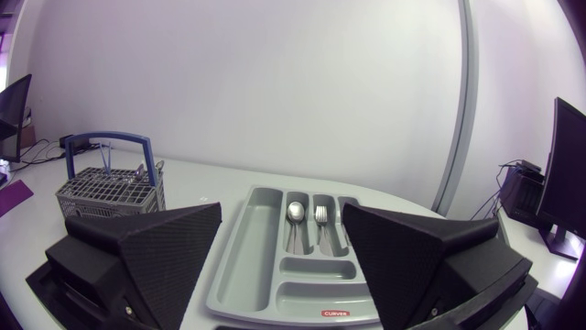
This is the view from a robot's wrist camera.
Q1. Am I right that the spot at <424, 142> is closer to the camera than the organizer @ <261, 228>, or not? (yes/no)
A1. no

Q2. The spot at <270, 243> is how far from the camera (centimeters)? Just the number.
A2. 40.1

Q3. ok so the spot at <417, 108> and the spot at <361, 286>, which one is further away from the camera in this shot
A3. spot at <417, 108>

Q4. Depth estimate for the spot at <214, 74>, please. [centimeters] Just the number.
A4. 71.8

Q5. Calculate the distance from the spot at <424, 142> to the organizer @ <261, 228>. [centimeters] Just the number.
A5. 74.9

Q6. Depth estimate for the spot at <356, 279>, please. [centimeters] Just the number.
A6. 26.8

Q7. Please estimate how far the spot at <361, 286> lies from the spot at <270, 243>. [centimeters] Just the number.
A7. 20.5

